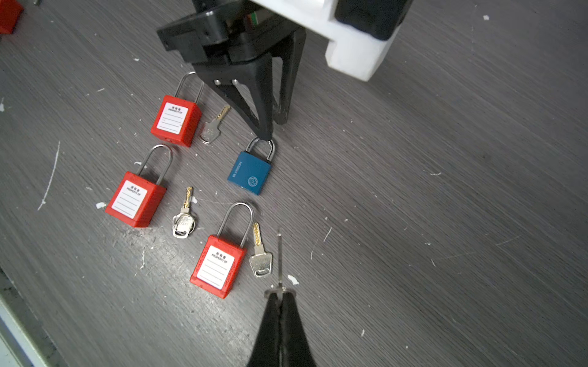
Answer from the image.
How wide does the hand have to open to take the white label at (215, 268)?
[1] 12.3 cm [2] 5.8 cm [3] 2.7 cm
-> [3]
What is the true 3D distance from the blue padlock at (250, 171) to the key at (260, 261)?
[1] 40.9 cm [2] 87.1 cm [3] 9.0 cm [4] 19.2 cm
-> [3]
